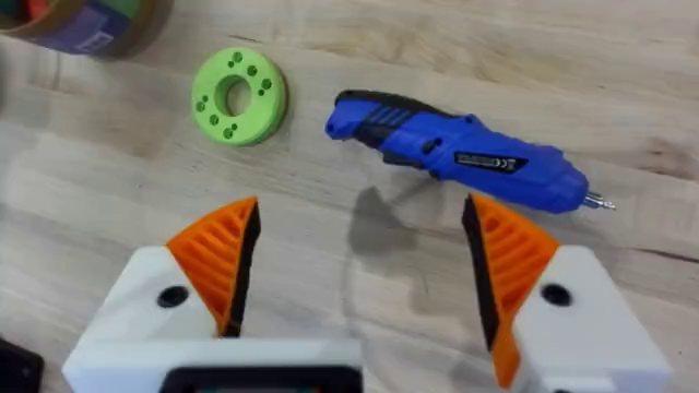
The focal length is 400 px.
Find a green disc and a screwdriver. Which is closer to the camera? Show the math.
Green disc: at (236, 64), depth ≈ 35.8 cm
Screwdriver: at (428, 140), depth ≈ 28.5 cm
Comparison: 28.5 < 35.8
Answer: screwdriver
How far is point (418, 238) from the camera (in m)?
0.343
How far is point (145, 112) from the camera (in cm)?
40.4
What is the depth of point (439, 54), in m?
0.337
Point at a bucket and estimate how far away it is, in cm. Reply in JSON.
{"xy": [93, 27], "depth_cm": 34.7}
